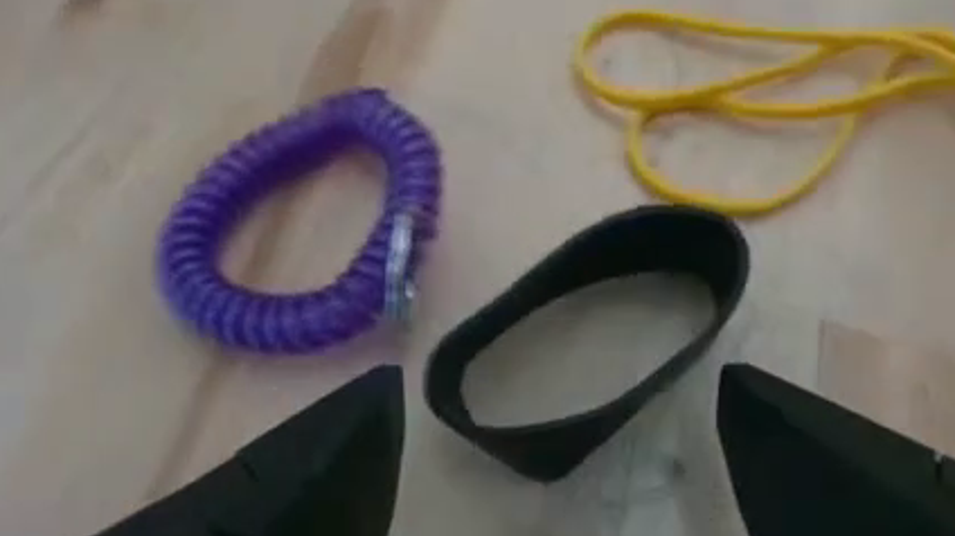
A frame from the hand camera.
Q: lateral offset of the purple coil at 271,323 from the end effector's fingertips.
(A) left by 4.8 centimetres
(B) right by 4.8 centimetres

(A) left by 4.8 centimetres

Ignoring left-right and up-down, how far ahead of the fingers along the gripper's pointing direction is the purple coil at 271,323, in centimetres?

1.3 centimetres

